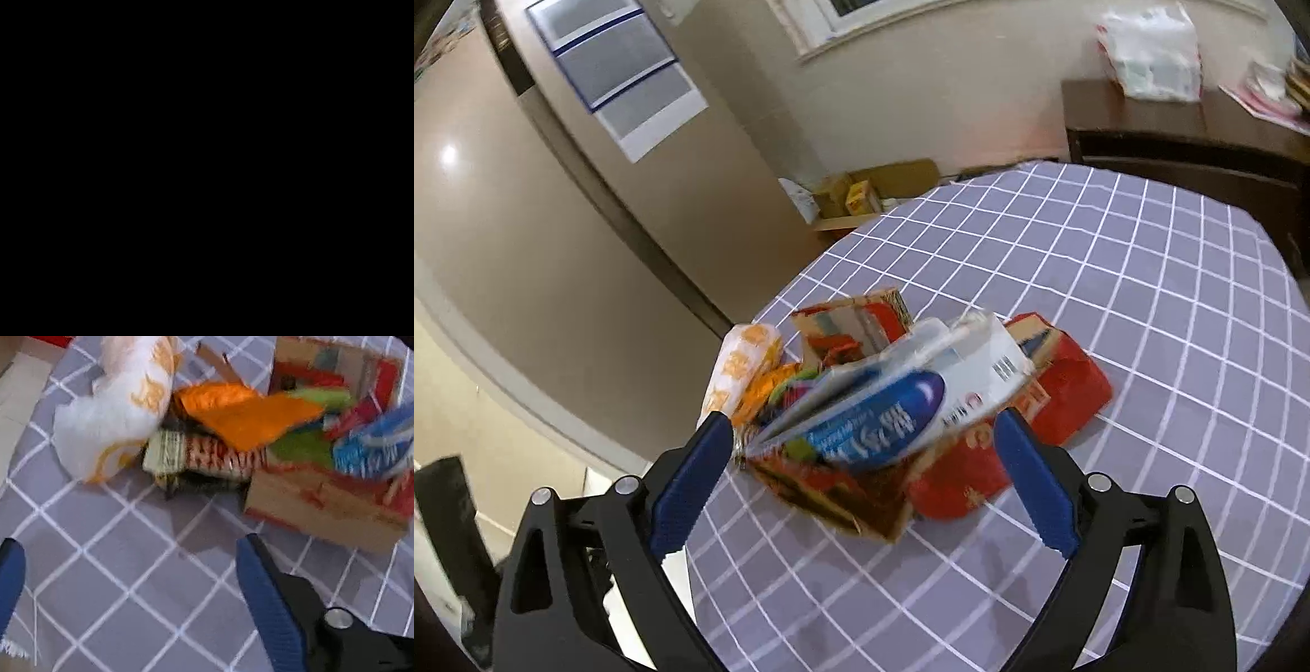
Query: Need the closer of the grey checked cloth @ x=156, y=625 and the snack pack @ x=204, y=455 to the camera.
Result: grey checked cloth
Query: Give me the range from the camera to the cardboard box @ x=329, y=509. (in cm)
Result: 20.3
Query: Can you tell how far the orange wrapper @ x=242, y=409 is from the camera? (in cm)
Result: 21.1
Query: Which is the closer of the two, the spot at x=220, y=342 or the spot at x=127, y=582?
Result: spot at x=127, y=582
Query: Of the spot at x=149, y=658 and the spot at x=362, y=388, which is a longer way from the camera?
Result: spot at x=362, y=388
Query: Estimate the camera's range to the spot at x=190, y=355. (in cm)
Result: 30.0
